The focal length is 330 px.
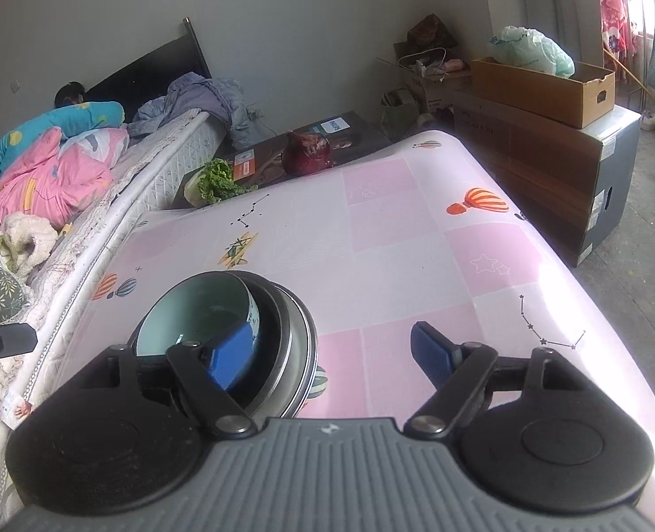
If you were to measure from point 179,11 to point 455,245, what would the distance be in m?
1.91

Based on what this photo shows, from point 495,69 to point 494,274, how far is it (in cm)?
75.6

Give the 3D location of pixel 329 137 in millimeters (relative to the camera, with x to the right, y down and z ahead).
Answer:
(4, -319, 785)

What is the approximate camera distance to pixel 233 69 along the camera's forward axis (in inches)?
61.14

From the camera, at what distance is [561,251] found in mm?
813

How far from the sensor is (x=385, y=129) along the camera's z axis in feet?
5.32

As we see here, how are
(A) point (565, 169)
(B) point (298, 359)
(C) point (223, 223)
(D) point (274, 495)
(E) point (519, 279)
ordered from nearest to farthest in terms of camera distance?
(D) point (274, 495)
(B) point (298, 359)
(E) point (519, 279)
(C) point (223, 223)
(A) point (565, 169)

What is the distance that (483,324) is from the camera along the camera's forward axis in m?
0.25

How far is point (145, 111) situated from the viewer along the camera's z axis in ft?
4.43

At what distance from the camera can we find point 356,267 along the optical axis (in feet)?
1.14

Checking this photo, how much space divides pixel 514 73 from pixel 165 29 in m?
1.75

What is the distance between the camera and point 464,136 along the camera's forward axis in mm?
995

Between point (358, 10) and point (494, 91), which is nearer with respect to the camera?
point (494, 91)

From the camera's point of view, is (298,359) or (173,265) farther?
(173,265)

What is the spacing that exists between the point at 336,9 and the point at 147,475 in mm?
1912

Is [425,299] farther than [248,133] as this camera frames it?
No

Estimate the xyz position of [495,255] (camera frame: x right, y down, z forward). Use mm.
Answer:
(168, -9, 302)

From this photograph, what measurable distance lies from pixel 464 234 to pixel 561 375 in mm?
285

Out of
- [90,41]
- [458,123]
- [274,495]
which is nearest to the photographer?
[274,495]

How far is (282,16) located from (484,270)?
174.6cm

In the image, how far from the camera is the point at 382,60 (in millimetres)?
1559

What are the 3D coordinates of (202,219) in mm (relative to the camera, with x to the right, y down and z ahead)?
(-210, -77, 528)

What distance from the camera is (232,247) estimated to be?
445mm
